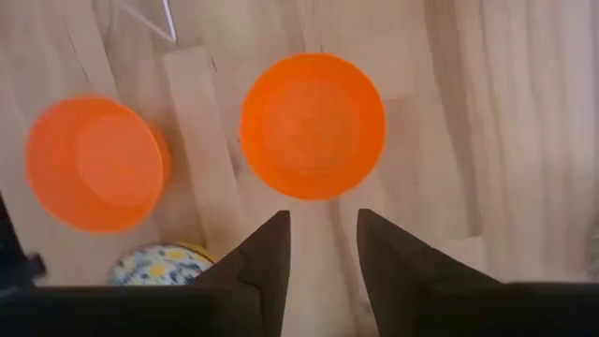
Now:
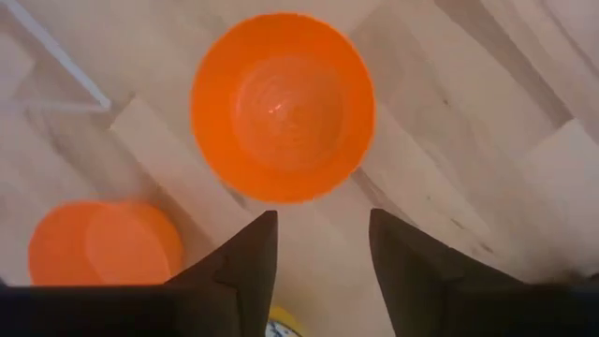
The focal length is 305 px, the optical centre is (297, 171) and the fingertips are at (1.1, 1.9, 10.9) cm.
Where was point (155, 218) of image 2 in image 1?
[164, 145]
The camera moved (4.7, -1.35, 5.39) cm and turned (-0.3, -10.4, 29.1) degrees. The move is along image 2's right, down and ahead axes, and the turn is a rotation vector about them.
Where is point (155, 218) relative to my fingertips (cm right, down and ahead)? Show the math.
Same point in image 1: (164, 145)
Lens distortion: small
Corrected for the turn = (164, 145) rotated by (0.3, 10.4, -29.1) degrees = (227, 196)
Disparity in x = 227 - 155 = 72 px
Pixels from centre = 227 - 297 = -70 px
Depth = (focal length * move right - pixels from centre * move ahead) / disparity = (305 * 4.7 - (-70) * 5.39) / 72 = (1433.5 - (-377.3)) / 72 = 1810.8 / 72 = 25.1 cm
Right of the camera = (x - centre x) * depth / focal length = (155 - 297) * 25.1 / 305 = -11.7 cm
Down from the camera = (y - centre y) * depth / focal length = (218 - 171) * 25.1 / 305 = 3.9 cm
From the fingertips = (right, down, depth) - fingertips = (-11.7, 3.9, 25.1) - (1.1, 1.9, 10.9) = (-12.8, 2.0, 14.2) cm
Would the fingertips close on that exact spot? no
